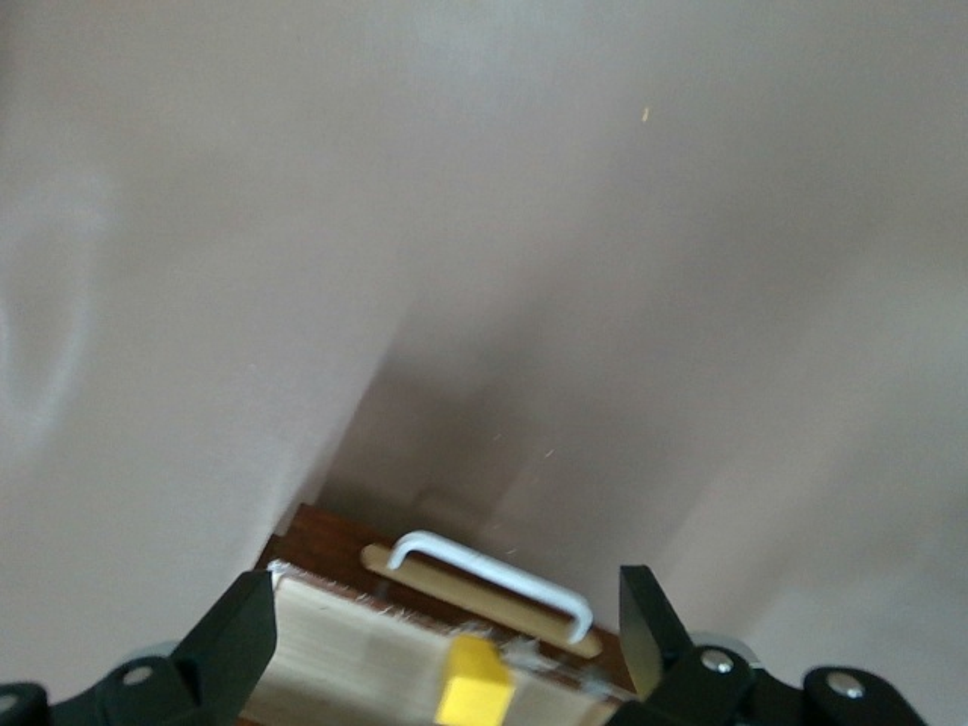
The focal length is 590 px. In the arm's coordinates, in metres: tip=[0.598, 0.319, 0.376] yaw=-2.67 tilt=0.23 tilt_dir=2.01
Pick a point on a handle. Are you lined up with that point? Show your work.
Handle: at (493, 572)
Going straight down, the gripper lands at: (474, 290)
Error right in the image ≈ 0.015 m
Error up in the image ≈ -0.190 m
Image right, in the arm's axes = (cos(yaw), sin(yaw)) = (cos(-2.67), sin(-2.67)) = (-0.891, -0.454)
Image up, in the arm's axes = (-sin(yaw), cos(yaw)) = (0.454, -0.891)
Move = error right × image right + error up × image up = 0.015 × (-0.891, -0.454) + (-0.190) × (0.454, -0.891) = (-0.100, 0.162) m
New position = tip + move = (0.598, 0.319) + (-0.100, 0.162) = (0.498, 0.481) m
Distance to move = √((-0.100)² + 0.162²) = 0.190 m
Lined up (within 0.02 m)? 0.190 ≥ 0.02, so no
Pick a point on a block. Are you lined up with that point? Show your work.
Block: at (471, 688)
Going straight down, the gripper lands at: (474, 290)
Error right in the image ≈ -0.004 m
Error up in the image ≈ -0.275 m
Image right, in the arm's axes = (cos(yaw), sin(yaw)) = (cos(-2.67), sin(-2.67)) = (-0.891, -0.454)
Image up, in the arm's axes = (-sin(yaw), cos(yaw)) = (0.454, -0.891)
Move = error right × image right + error up × image up = -0.004 × (-0.891, -0.454) + (-0.275) × (0.454, -0.891) = (-0.121, 0.247) m
New position = tip + move = (0.598, 0.319) + (-0.121, 0.247) = (0.477, 0.566) m
Distance to move = √((-0.121)² + 0.247²) = 0.275 m
Lined up (within 0.02 m)? 0.275 ≥ 0.02, so no
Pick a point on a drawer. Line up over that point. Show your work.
Drawer: at (348, 651)
Going straight down, the gripper lands at: (474, 290)
Error right in the image ≈ -0.110 m
Error up in the image ≈ -0.285 m
Image right, in the arm's axes = (cos(yaw), sin(yaw)) = (cos(-2.67), sin(-2.67)) = (-0.891, -0.454)
Image up, in the arm's axes = (-sin(yaw), cos(yaw)) = (0.454, -0.891)
Move = error right × image right + error up × image up = -0.110 × (-0.891, -0.454) + (-0.285) × (0.454, -0.891) = (-0.031, 0.304) m
New position = tip + move = (0.598, 0.319) + (-0.031, 0.304) = (0.567, 0.623) m
Distance to move = √((-0.031)² + 0.304²) = 0.306 m
Lined up to begin with (within 0.02 m)? 0.306 ≥ 0.02, so no
